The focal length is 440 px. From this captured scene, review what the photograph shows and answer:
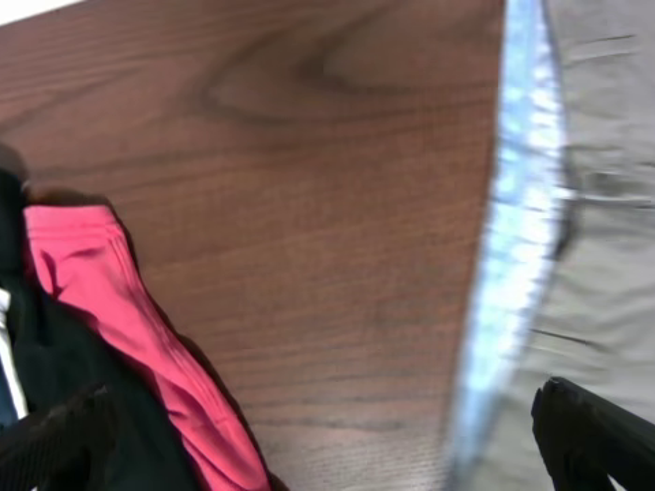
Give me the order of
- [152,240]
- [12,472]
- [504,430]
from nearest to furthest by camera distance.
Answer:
1. [12,472]
2. [504,430]
3. [152,240]

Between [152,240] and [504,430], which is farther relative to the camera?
[152,240]

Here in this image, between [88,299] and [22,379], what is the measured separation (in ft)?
0.223

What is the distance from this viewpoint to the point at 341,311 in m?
0.300

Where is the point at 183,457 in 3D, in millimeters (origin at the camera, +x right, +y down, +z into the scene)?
(-95, 139, 289)

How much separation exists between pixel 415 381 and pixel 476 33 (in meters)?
0.238

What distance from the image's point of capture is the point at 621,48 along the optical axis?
290 millimetres

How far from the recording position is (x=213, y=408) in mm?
293

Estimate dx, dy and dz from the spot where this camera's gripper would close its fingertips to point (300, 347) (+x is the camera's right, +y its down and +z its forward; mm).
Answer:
(-17, 35, 206)

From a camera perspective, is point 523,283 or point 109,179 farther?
point 109,179

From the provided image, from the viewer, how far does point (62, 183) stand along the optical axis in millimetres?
327

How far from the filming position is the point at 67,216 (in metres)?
0.305

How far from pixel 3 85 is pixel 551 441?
41.7 cm

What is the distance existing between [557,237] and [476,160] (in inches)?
2.86

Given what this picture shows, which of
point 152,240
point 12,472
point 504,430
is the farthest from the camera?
point 152,240

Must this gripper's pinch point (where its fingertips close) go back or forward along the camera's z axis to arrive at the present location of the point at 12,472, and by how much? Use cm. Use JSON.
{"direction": "back", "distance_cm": 3.1}

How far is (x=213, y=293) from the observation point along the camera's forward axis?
31.0 centimetres

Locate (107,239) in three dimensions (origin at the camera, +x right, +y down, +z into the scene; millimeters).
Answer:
(-153, -4, 306)

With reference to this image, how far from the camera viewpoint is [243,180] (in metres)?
0.312

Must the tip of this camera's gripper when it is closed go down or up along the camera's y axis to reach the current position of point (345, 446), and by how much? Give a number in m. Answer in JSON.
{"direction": "down", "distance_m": 0.100}

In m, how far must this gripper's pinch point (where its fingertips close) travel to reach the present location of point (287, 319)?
0.211

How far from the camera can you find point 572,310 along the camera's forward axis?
284 mm

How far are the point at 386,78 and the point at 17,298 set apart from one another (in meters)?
0.297

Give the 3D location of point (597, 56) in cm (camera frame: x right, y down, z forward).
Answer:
(17.9, -12.5, 29.1)

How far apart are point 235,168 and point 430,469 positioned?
0.242 meters

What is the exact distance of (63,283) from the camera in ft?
1.004

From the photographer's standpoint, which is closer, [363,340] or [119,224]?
[363,340]
